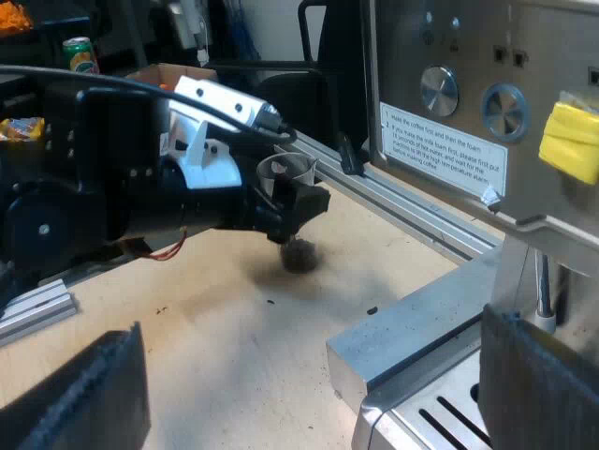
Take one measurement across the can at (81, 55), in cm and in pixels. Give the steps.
True size ≈ 5.3 cm
Endpoints: (66, 61), (93, 52)
Size in the image = √((93 − 66)² + (61 − 52)²) = 28 px
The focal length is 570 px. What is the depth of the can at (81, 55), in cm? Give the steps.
Depth = focal length × true size / size in the image = 570 × 5.3 / 28 = 107.9 cm
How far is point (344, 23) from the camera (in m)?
1.12
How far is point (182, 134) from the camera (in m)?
0.41
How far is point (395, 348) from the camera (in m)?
0.41
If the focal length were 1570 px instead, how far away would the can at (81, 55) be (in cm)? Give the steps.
Depth = focal length × true size / size in the image = 1570 × 5.3 / 28 = 297.2 cm
